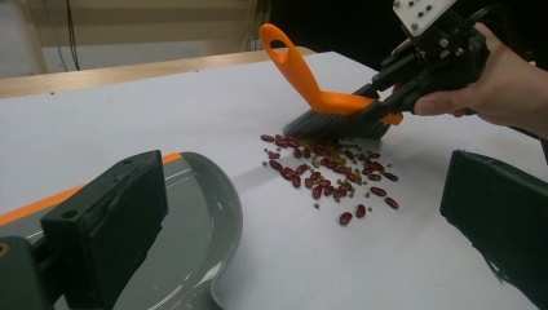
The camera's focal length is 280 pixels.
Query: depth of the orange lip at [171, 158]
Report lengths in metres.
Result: 0.272 metres or so.
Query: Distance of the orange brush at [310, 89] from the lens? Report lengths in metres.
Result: 0.277 metres, roughly.
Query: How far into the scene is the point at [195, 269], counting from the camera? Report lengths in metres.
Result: Roughly 0.193 metres from the viewpoint.
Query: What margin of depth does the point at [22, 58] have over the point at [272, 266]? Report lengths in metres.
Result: Approximately 1.114 metres.
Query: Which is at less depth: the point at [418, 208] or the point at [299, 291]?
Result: the point at [299, 291]
